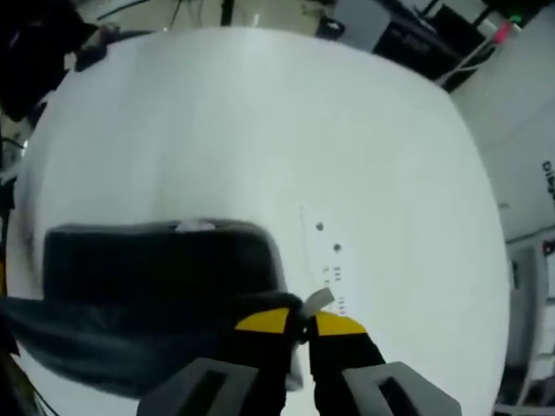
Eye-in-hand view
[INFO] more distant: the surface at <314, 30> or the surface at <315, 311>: The surface at <314, 30>
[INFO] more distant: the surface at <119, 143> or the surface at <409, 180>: The surface at <409, 180>
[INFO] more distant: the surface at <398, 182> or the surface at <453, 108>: The surface at <453, 108>
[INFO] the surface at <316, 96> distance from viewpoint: 13.2 inches
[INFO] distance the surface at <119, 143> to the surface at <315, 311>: 12.6 inches
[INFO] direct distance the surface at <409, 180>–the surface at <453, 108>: 20.7 inches
